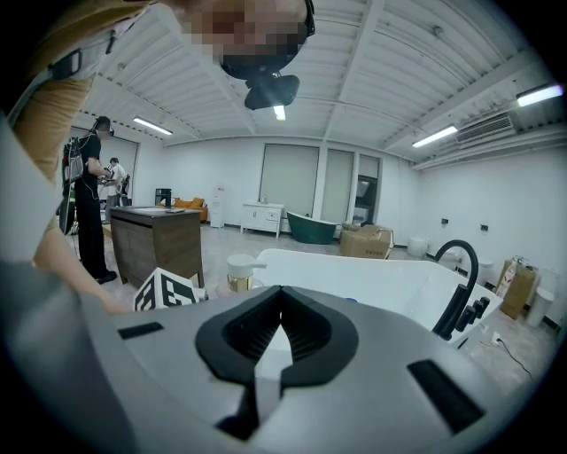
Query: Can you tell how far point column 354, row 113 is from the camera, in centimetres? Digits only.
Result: 202.7
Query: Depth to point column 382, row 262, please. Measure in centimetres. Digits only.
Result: 81.6
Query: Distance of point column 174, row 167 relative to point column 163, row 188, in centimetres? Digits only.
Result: 92.6
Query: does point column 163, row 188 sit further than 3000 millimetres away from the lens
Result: yes
